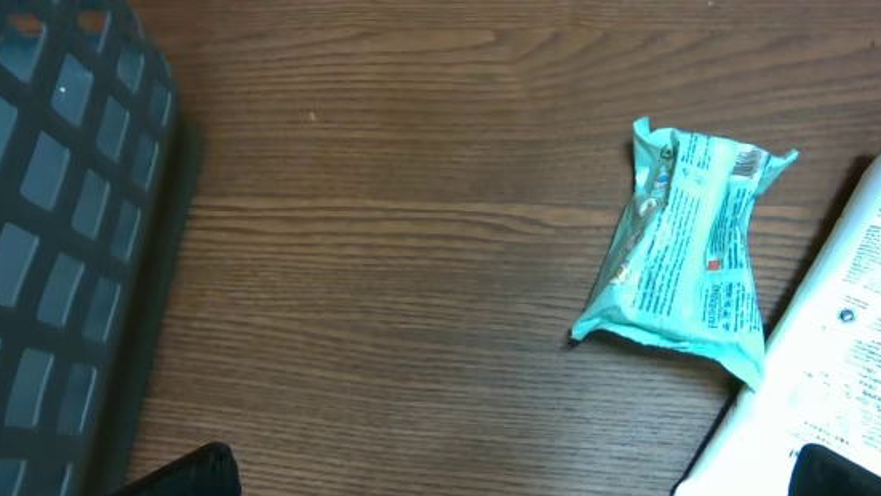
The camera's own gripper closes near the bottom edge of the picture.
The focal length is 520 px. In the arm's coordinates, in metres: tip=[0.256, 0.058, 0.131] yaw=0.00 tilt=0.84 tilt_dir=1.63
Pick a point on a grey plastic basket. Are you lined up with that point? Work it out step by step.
Grey plastic basket: at (85, 122)
Where the gripper would land if it went straight down: (523, 488)
Error right in the image ≈ -0.165 m
Error up in the image ≈ 0.129 m
Image right, in the arm's axes = (cos(yaw), sin(yaw)) = (cos(0.00), sin(0.00)) = (1.000, 0.000)
Image up, in the arm's axes = (-sin(yaw), cos(yaw)) = (0.000, 1.000)
Move = error right × image right + error up × image up = -0.165 × (1.000, 0.000) + 0.129 × (0.000, 1.000) = (-0.165, 0.129) m
Goal = tip + move = (0.256, 0.058) + (-0.165, 0.129) = (0.091, 0.187) m
Length of the move = √((-0.165)² + 0.129²) = 0.209 m
Lined up (within 0.02 m)? 0.209 ≥ 0.02, so no
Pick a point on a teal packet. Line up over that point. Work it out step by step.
Teal packet: at (672, 301)
Where the gripper would land if it went straight down: (523, 488)
Error right in the image ≈ 0.064 m
Error up in the image ≈ 0.073 m
Image right, in the arm's axes = (cos(yaw), sin(yaw)) = (cos(0.00), sin(0.00)) = (1.000, 0.000)
Image up, in the arm's axes = (-sin(yaw), cos(yaw)) = (0.000, 1.000)
Move = error right × image right + error up × image up = 0.064 × (1.000, 0.000) + 0.073 × (0.000, 1.000) = (0.064, 0.073) m
Goal = tip + move = (0.256, 0.058) + (0.064, 0.073) = (0.320, 0.131) m
Length of the move = √(0.064² + 0.073²) = 0.097 m
Lined up already (within 0.02 m)? 0.097 ≥ 0.02, so no
